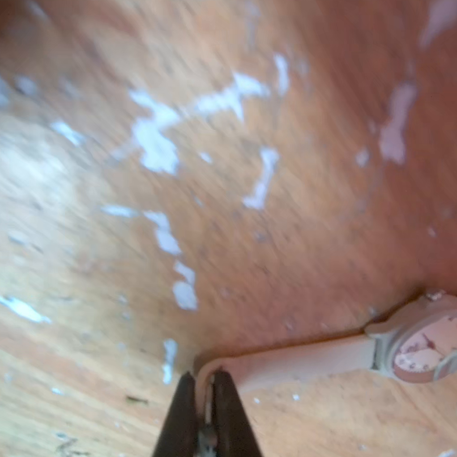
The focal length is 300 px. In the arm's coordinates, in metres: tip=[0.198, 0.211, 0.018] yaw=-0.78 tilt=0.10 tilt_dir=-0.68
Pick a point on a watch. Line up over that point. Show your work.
Watch: pixel (425, 343)
Going straight down, the gripper lands at: (208, 391)
Offset right in the image ≈ 0.069 m
Offset up in the image ≈ 0.014 m
Image right, in the arm's axes = (cos(yaw), sin(yaw)) = (cos(-0.78), sin(-0.78)) = (0.711, -0.703)
Image up, in the arm's axes = (-sin(yaw), cos(yaw)) = (0.703, 0.711)
Move = offset right * image right + offset up * image up = 0.069 * (0.711, -0.703) + 0.014 * (0.703, 0.711) = (0.059, -0.039) m
Goal = tip + move = (0.198, 0.211) + (0.059, -0.039) = (0.257, 0.172) m
Length of the move = sqrt(0.059^2 + (-0.039)^2) = 0.071 m
Lined up already (within 0.02 m)? 0.071 >= 0.02, so no
